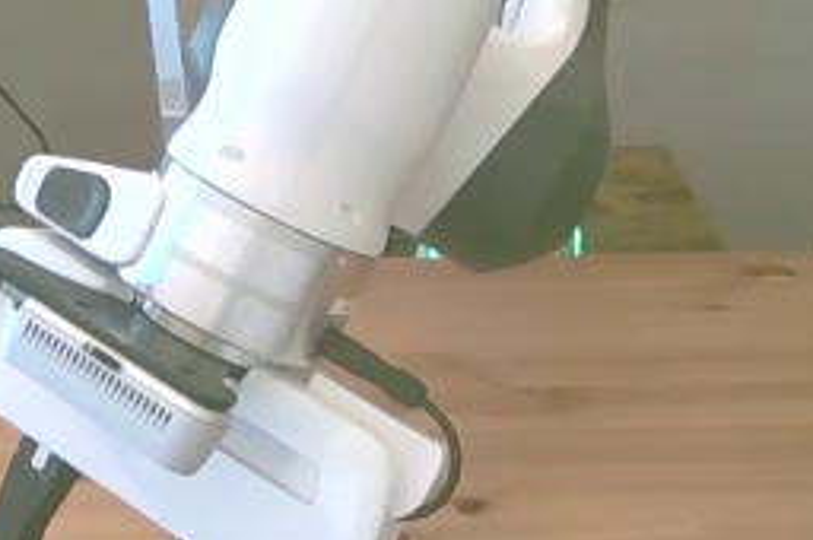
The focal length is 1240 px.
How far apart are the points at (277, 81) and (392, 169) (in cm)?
5.0
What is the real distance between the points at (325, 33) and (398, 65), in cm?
2.6
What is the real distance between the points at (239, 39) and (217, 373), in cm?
11.4
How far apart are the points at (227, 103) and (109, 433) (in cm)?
13.1
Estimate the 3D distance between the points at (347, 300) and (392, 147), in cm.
5.7
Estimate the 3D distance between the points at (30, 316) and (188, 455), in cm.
8.5
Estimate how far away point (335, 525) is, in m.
0.43
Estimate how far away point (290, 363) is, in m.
0.44
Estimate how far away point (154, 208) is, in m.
0.43
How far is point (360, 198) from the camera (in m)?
0.42
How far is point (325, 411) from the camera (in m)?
0.43
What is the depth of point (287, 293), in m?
0.42
